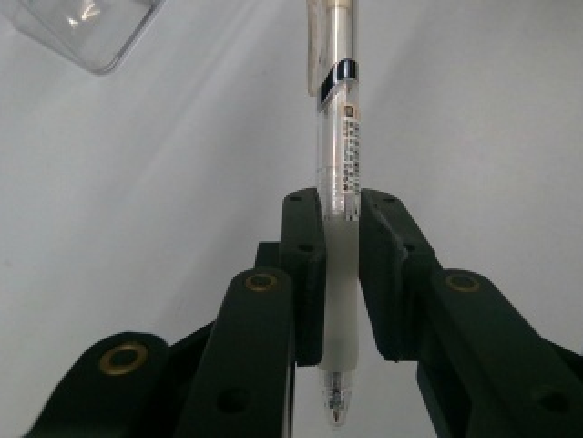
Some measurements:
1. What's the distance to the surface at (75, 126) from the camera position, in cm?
about 18.7 centimetres
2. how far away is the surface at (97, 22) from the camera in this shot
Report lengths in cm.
about 19.3 centimetres
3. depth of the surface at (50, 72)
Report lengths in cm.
about 19.2 centimetres
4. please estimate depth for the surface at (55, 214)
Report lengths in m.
about 0.181 metres
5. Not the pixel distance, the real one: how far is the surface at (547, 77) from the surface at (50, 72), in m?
about 0.237 metres
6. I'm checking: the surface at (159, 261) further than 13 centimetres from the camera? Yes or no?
yes
